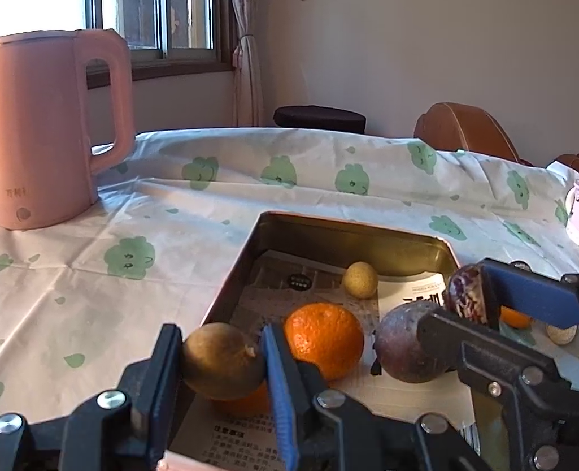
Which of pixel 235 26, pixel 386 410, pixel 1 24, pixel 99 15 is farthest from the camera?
pixel 235 26

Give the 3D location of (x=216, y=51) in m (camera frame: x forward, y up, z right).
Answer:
(2.030, 1.231, -0.436)

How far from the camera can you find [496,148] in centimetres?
121.2

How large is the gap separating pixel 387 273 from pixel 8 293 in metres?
0.305

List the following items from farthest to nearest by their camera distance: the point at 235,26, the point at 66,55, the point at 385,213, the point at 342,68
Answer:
the point at 342,68 > the point at 235,26 > the point at 385,213 > the point at 66,55

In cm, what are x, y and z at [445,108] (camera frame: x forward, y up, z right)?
(145.9, 59.4, 77.2)

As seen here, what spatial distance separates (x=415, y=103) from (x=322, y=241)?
2380mm

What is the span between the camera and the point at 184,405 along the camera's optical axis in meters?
0.144

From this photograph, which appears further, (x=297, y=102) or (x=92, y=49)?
(x=297, y=102)

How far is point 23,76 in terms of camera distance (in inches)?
9.18

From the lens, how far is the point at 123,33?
4.263 feet

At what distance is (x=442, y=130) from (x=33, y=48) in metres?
1.660

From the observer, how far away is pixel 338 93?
237.3 centimetres

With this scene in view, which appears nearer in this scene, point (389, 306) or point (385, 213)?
point (389, 306)

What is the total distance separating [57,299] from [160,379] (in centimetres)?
17.8

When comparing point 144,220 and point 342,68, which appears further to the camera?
point 342,68

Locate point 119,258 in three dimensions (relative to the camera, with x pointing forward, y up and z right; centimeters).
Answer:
(26.0, -1.9, -13.9)

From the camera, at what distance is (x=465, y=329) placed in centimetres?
9.9

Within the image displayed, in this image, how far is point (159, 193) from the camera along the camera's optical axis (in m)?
0.369

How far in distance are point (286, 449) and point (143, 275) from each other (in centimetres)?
21.0

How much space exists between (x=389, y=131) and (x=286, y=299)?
2.421 metres

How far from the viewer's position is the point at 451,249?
0.233 meters

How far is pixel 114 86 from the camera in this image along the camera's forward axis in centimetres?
31.5
